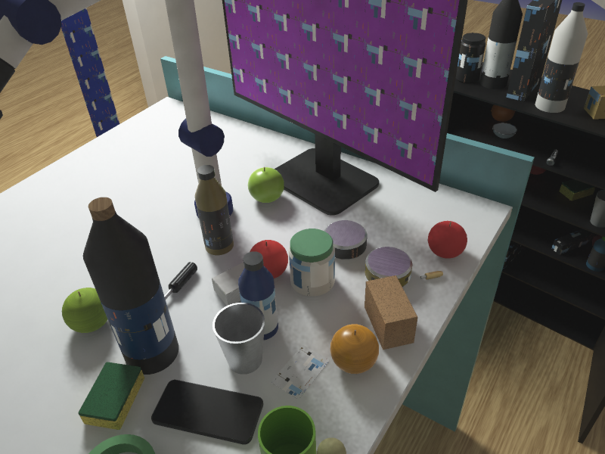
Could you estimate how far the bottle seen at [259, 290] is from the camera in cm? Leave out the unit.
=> 83.8
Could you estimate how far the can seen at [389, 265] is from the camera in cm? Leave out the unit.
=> 98.7
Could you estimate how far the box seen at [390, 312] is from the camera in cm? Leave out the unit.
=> 86.2
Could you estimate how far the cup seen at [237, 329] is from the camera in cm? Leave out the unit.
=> 87.8
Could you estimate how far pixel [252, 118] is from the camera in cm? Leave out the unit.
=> 147.1
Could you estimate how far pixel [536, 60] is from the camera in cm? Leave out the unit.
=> 167.5
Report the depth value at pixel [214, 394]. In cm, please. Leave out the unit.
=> 82.7
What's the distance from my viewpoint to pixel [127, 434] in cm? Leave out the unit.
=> 76.6
